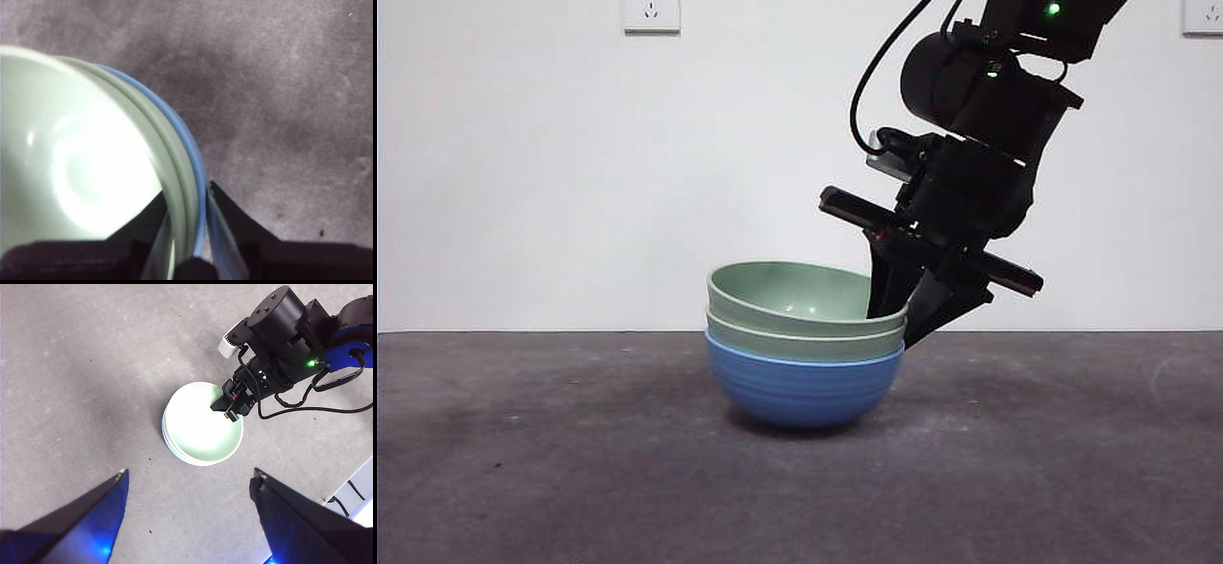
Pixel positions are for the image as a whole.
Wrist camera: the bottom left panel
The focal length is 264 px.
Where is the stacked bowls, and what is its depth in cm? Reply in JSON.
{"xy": [201, 427], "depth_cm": 46.0}
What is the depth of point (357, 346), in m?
0.283
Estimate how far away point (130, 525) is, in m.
0.440
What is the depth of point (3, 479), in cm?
44.4
